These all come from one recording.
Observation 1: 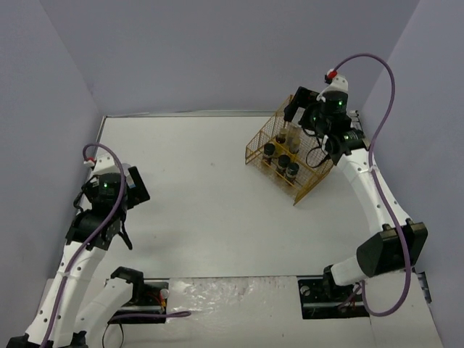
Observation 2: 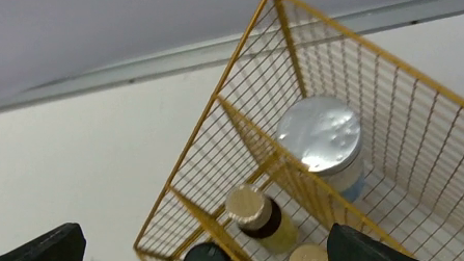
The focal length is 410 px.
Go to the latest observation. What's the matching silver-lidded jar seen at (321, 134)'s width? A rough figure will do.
about 7 cm

